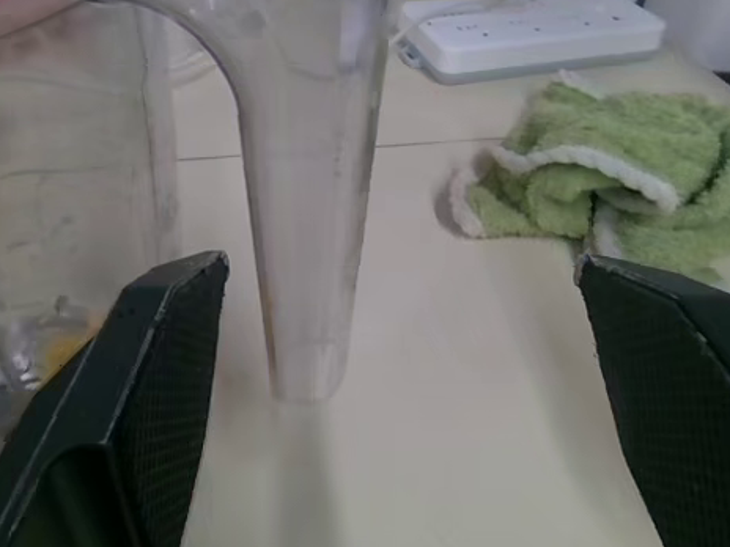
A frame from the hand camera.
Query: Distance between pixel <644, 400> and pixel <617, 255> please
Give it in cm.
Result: approx 20.9 cm
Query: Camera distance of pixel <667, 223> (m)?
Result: Roughly 0.279 m from the viewpoint.
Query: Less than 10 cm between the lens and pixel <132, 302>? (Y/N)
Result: Y
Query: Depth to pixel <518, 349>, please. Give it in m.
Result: Pixel <518, 349> sits about 0.254 m away.
